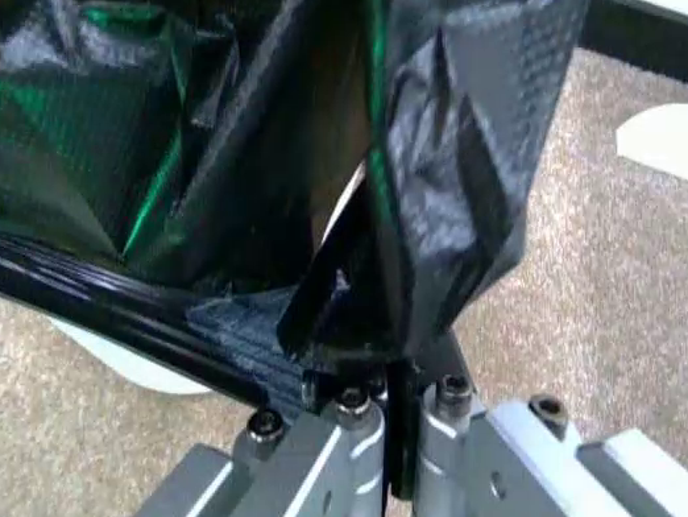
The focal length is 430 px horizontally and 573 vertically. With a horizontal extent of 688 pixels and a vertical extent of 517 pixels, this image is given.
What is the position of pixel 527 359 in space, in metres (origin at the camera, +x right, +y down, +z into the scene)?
(0.155, 0.064, 0.367)

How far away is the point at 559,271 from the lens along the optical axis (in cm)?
40.4

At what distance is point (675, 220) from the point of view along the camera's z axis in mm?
451

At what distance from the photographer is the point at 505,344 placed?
0.367 m

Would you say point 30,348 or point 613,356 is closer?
point 30,348

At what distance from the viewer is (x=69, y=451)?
27.3 centimetres

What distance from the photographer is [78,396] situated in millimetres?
286

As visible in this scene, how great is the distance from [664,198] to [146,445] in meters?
0.519

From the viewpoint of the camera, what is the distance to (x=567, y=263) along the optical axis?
40.9cm

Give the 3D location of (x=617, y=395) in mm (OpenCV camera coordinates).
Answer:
(233, 87, 370)

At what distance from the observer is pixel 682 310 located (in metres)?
0.414

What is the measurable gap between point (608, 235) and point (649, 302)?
5.8 cm

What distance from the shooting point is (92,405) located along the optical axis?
0.285 m

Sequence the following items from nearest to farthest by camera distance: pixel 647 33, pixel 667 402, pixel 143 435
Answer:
pixel 143 435
pixel 667 402
pixel 647 33

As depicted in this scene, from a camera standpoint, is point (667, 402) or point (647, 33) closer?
point (667, 402)

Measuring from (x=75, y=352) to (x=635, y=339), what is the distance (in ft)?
1.525

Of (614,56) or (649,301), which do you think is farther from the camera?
(614,56)

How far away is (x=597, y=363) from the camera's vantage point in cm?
37.8

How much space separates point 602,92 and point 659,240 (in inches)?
5.44

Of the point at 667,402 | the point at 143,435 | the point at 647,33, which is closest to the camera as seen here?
the point at 143,435

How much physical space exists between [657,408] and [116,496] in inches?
16.93

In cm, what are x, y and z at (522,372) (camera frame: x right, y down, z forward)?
(14.8, 7.1, 36.1)

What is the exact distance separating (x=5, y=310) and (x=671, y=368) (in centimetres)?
54.6
